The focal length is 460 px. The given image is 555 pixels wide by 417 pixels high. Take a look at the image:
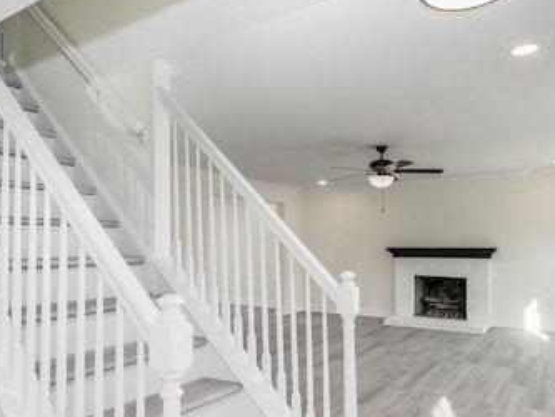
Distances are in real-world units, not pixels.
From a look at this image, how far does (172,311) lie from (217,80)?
2512 millimetres

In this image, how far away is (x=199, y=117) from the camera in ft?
13.8

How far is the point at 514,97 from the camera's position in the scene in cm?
356

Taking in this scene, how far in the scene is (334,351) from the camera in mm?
5364

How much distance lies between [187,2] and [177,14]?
12 centimetres

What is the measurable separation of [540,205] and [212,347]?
6143mm

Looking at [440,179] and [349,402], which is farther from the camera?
[440,179]

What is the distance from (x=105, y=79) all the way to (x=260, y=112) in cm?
133

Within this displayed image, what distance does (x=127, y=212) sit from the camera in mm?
2940

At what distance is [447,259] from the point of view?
7289mm

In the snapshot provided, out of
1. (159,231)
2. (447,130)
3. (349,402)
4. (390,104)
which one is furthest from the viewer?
(447,130)

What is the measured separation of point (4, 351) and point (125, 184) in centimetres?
151

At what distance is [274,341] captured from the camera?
601 cm

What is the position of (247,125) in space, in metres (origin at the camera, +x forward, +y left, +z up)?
(4.44, 0.27, 0.75)

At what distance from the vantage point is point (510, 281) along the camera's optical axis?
6858mm

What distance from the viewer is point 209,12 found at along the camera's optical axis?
2.41 meters

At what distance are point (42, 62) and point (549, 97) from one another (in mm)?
3735

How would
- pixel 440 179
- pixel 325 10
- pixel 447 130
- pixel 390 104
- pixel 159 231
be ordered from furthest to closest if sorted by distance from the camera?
pixel 440 179 → pixel 447 130 → pixel 390 104 → pixel 159 231 → pixel 325 10

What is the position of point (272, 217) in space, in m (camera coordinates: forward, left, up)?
(2.21, 0.02, -0.05)

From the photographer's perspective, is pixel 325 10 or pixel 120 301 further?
pixel 325 10

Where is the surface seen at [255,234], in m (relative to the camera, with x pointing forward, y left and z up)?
(7.57, 0.34, -0.46)

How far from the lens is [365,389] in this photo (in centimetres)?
401
